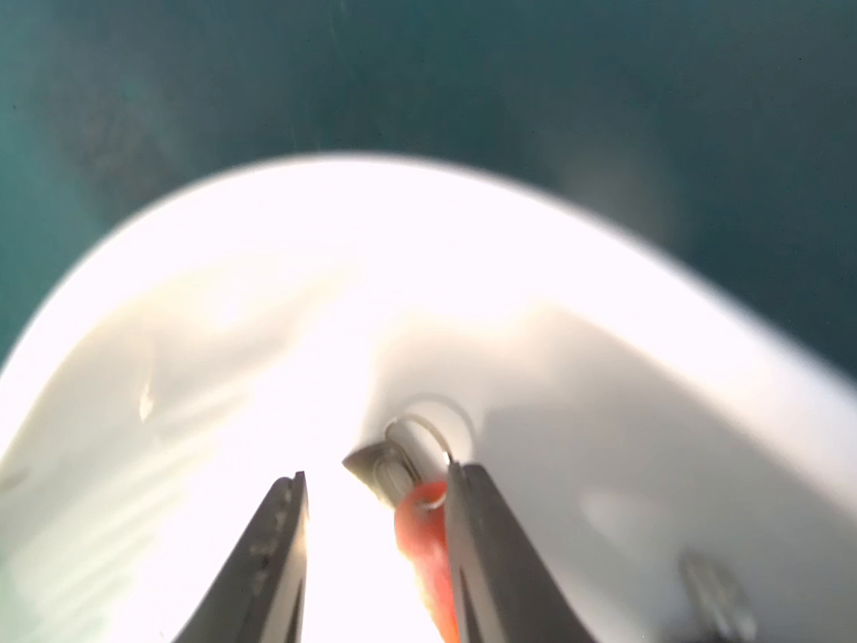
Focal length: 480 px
horizontal and vertical end effector correction for the orange-tagged key at (422,542)	0.7 cm right; 0.7 cm down
the orange-tagged key at (422,542) z-depth	9.9 cm
